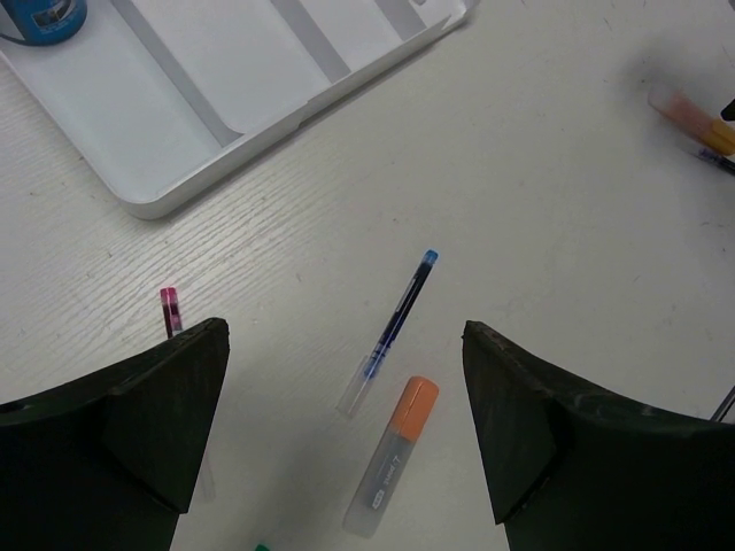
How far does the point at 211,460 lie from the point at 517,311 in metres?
0.265

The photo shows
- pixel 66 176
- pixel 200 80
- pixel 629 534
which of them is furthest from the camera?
pixel 200 80

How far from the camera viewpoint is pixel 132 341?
11.48 inches

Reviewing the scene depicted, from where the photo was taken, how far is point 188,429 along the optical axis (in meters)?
0.118

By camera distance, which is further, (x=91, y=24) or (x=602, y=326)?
(x=602, y=326)

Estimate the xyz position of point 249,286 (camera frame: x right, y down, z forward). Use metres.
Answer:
(-0.077, 0.005, 0.318)

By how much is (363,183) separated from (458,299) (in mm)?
121

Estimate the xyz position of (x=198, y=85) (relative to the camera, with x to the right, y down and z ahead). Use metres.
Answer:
(-0.106, -0.128, 0.295)

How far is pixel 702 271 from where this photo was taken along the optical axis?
45.7cm

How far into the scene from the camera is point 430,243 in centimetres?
36.6

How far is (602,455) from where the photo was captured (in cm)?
6.1

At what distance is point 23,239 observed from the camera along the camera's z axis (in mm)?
280

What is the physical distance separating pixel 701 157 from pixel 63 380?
613mm

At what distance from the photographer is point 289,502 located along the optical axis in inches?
12.16

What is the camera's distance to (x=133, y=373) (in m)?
0.096

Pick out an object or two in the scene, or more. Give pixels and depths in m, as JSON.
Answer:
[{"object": "blue pen", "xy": [396, 327], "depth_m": 0.344}, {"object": "orange-capped marker", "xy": [393, 454], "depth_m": 0.329}]

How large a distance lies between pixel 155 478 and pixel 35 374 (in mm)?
232

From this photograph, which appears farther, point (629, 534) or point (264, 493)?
point (264, 493)
